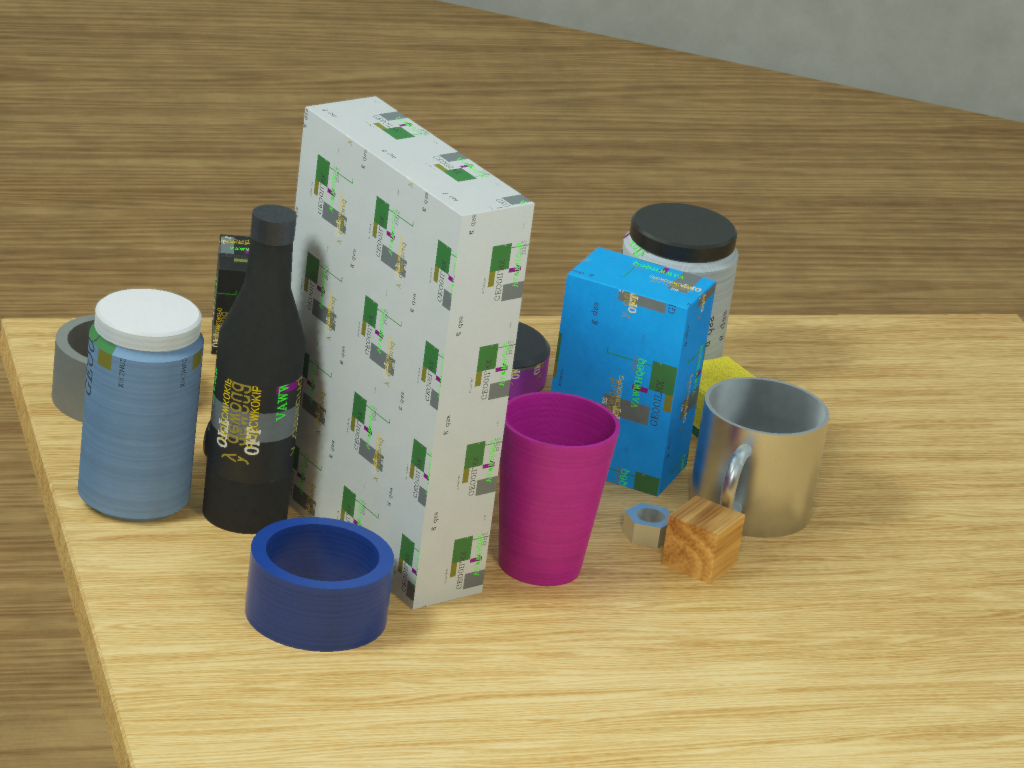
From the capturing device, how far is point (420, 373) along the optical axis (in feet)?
7.468

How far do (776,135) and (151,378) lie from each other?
269.0cm

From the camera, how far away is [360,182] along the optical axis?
229.6 cm

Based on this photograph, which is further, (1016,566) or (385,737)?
(1016,566)

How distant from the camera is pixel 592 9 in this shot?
17.061 feet

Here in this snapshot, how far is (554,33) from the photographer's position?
5.193m

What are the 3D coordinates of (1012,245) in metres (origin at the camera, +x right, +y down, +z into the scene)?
(0.678, -0.188, 4.680)

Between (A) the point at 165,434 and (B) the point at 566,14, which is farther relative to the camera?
(B) the point at 566,14

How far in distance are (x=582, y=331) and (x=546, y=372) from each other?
6.20 inches

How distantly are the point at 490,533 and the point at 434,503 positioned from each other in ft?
0.487

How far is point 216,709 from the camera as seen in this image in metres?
2.194

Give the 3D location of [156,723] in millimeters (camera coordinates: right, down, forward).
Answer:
(-223, 213, 2171)

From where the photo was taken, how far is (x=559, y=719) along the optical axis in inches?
87.93

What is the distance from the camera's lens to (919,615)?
241.3cm

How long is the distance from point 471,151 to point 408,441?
246.8cm

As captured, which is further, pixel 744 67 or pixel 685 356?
pixel 744 67

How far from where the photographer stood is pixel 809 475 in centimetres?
248.2
